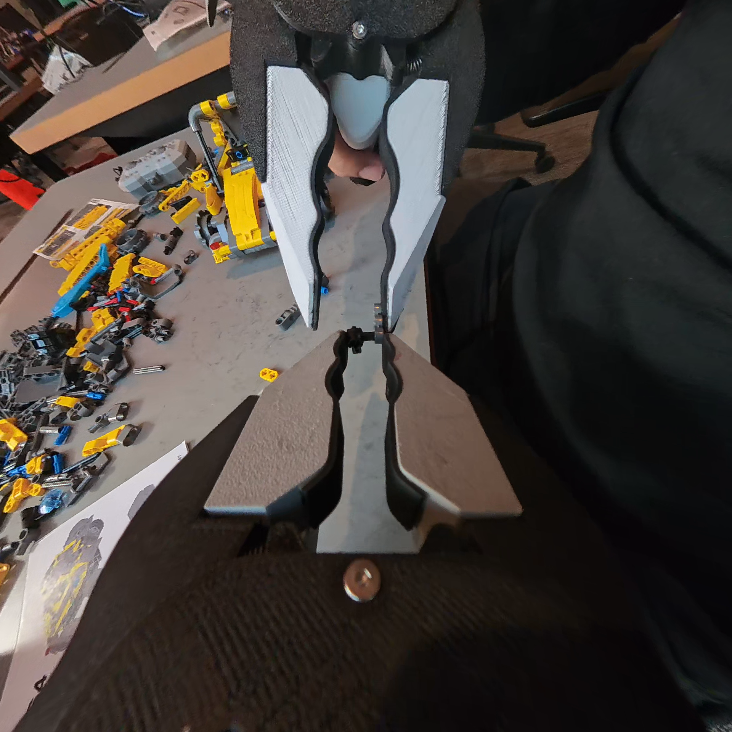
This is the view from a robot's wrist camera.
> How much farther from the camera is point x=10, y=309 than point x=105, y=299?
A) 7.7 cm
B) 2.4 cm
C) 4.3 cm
A) 7.7 cm
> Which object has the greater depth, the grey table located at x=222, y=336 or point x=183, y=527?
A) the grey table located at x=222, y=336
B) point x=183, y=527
A) the grey table located at x=222, y=336
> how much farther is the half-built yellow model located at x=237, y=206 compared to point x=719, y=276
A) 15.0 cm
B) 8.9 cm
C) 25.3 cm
A) 15.0 cm
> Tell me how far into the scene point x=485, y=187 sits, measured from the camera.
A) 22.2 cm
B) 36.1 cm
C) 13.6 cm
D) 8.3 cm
B) 36.1 cm
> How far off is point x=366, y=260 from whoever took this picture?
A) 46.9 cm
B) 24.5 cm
B) 24.5 cm
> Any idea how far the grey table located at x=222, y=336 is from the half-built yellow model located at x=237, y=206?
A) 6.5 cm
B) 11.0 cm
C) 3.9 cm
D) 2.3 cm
B) 11.0 cm
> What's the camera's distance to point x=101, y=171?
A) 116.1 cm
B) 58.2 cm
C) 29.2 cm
B) 58.2 cm
